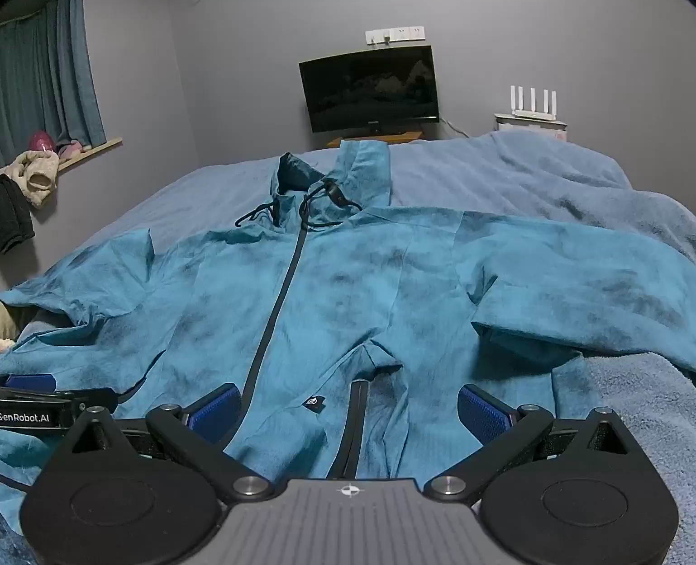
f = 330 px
Question: Camera-to-pixel column 94, row 212 range (feet)?
Answer: It's 5.3 feet away.

Question: Measure how far pixel column 518, row 90 and pixel column 574, row 396 are from each other. Answer in feet.
Answer: Approximately 6.4 feet.

Question: How far into the scene is pixel column 574, row 396, counting from the camera (feet)?
Answer: 0.6 feet, roughly.

Question: Out of pixel column 582, row 295 and pixel column 518, row 90, which is closer in?
Answer: Pixel column 582, row 295 is closer to the camera.

